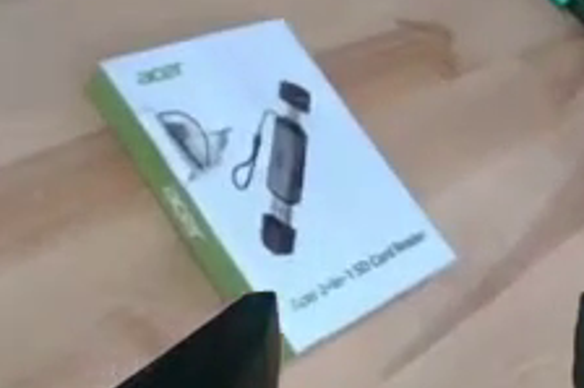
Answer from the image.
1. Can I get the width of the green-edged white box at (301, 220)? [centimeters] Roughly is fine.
11 centimeters
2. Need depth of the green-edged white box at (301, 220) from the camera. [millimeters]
281 millimeters
